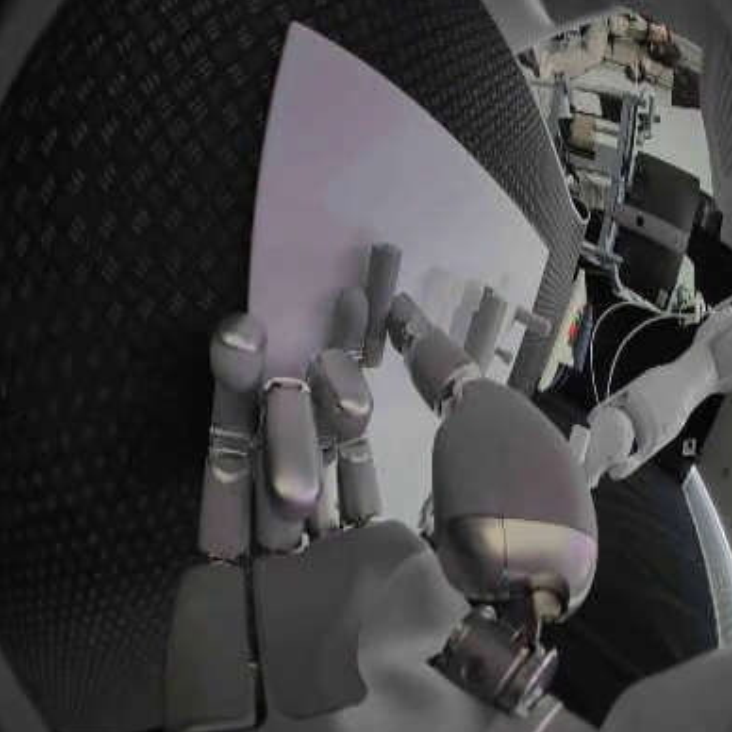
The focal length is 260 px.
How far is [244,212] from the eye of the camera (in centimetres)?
8.2

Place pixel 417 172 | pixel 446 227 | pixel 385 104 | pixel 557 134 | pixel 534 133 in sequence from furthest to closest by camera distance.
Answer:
pixel 557 134 → pixel 534 133 → pixel 446 227 → pixel 417 172 → pixel 385 104

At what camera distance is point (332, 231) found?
0.10 meters

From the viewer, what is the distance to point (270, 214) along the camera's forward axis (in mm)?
86

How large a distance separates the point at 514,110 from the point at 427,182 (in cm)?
12.7

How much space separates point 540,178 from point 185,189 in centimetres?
32.3

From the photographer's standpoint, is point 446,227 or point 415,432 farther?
point 415,432

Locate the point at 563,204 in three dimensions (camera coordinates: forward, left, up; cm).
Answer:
(29.3, -30.7, 20.9)

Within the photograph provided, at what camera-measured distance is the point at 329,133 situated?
0.281 feet

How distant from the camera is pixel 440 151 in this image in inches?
4.78

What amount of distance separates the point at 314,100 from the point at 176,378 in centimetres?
10.3

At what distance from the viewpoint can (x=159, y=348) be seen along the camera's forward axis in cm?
7.9

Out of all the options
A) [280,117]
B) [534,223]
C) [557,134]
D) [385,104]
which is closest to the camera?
[280,117]

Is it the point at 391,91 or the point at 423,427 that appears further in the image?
the point at 423,427

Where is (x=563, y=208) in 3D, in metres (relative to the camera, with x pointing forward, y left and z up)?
(0.296, -0.309, 0.205)

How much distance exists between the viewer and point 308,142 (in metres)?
0.08

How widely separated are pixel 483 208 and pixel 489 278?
0.182 feet

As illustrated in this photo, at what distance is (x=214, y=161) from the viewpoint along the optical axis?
68 mm

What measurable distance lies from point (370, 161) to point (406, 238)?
0.04 m

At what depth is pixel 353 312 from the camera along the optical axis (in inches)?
4.74

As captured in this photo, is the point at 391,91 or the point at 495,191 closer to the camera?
the point at 391,91

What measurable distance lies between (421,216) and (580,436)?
1.263ft

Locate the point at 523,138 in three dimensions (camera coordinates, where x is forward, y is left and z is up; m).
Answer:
(0.169, -0.141, 0.170)
